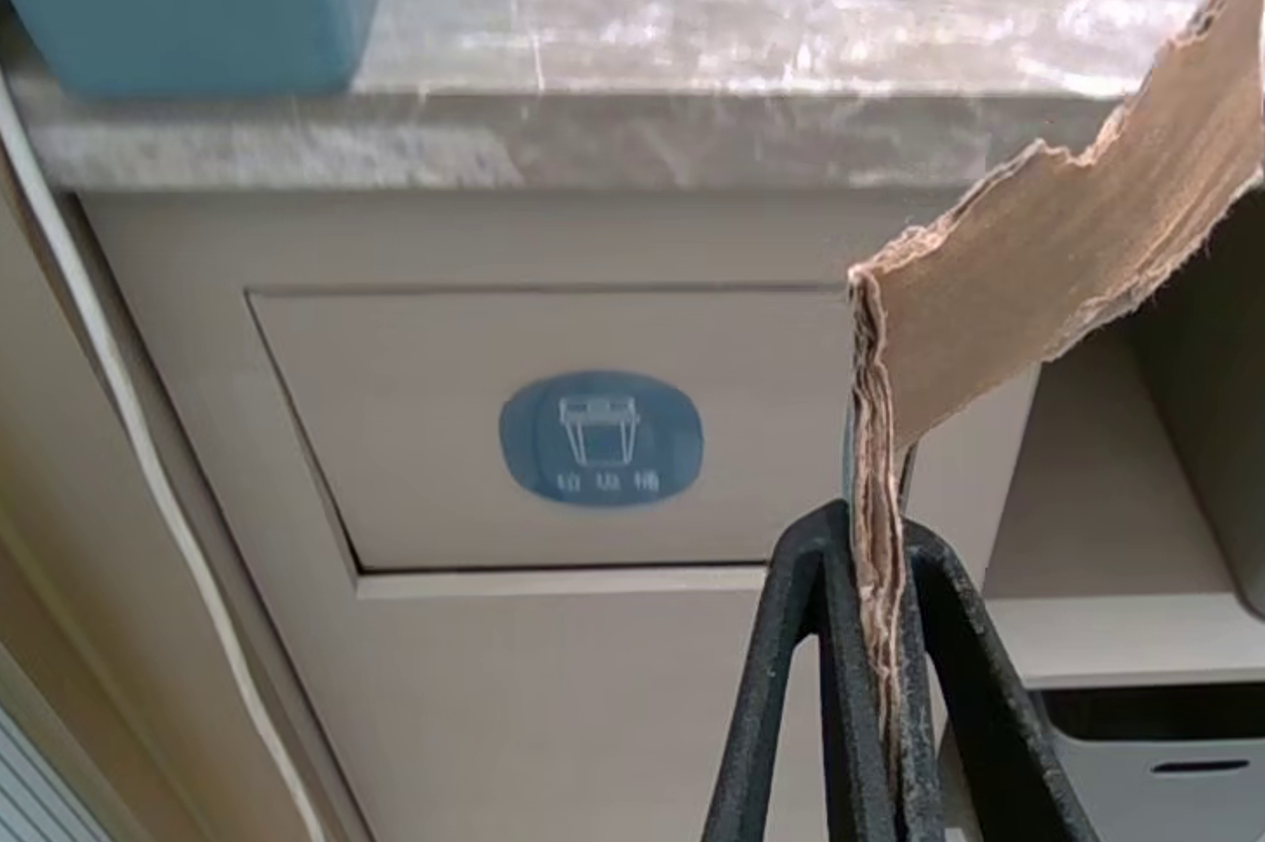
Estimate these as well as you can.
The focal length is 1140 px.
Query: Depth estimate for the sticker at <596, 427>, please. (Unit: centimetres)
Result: 55.6 cm
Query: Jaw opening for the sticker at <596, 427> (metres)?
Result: 0.099 m
